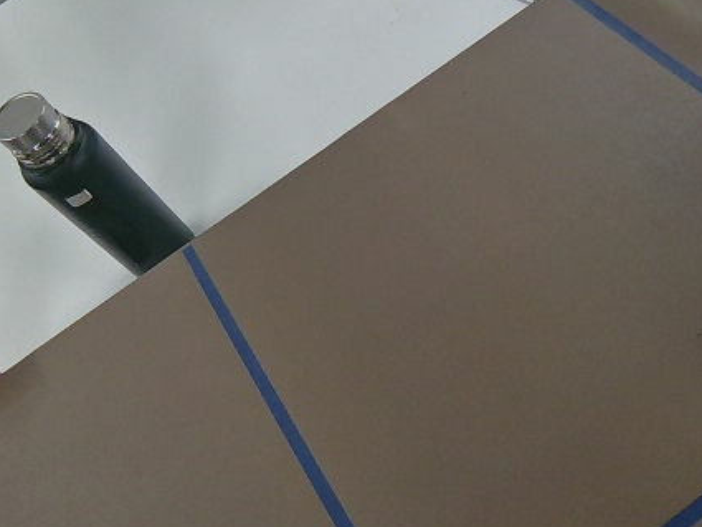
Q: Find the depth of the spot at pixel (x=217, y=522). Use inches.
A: 20.9 inches.
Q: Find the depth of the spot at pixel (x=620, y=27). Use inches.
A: 24.6 inches.
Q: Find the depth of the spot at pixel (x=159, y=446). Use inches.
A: 22.6 inches.
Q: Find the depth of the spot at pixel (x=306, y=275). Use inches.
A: 23.9 inches.
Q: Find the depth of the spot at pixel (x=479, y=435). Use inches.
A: 19.7 inches.
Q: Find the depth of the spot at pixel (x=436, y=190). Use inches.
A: 23.9 inches.
